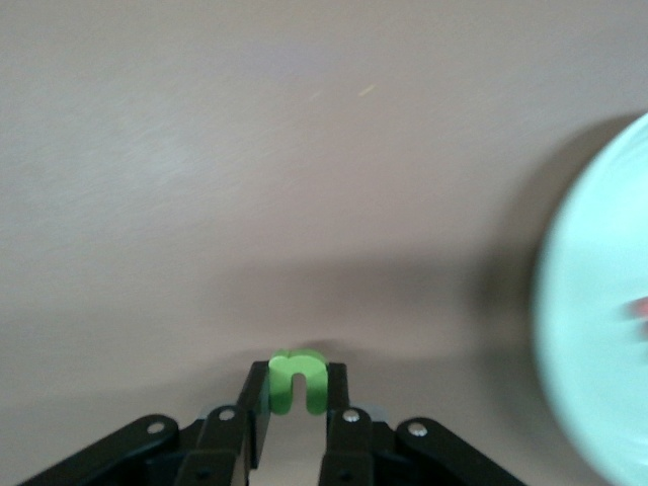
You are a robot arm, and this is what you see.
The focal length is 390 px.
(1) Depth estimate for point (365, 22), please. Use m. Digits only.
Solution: 0.181
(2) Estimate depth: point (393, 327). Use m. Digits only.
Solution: 0.191
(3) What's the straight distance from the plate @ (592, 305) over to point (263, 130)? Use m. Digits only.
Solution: 0.180
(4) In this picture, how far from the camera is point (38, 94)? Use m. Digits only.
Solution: 0.173
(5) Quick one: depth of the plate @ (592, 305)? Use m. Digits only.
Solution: 0.190
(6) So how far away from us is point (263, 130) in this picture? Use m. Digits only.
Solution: 0.181
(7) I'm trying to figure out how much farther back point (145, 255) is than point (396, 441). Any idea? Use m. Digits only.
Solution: 0.071
